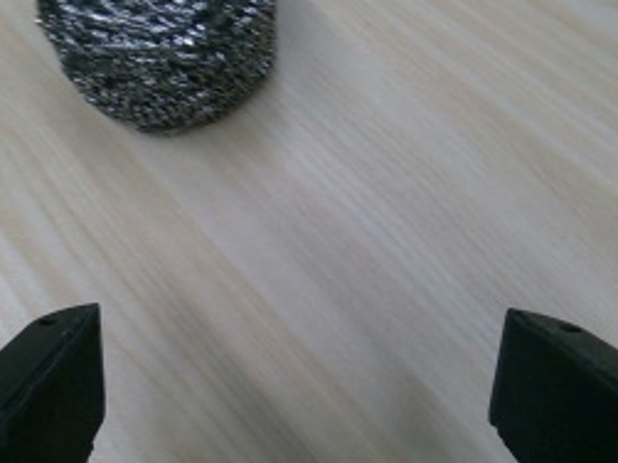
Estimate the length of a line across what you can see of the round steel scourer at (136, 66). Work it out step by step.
Actual span ~ 5.1 cm
Edges: (62, 66), (272, 66)
Span in the image = 272 - 62 = 210 px
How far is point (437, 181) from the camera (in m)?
0.139
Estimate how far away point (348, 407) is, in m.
0.127
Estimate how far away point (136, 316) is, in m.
0.135
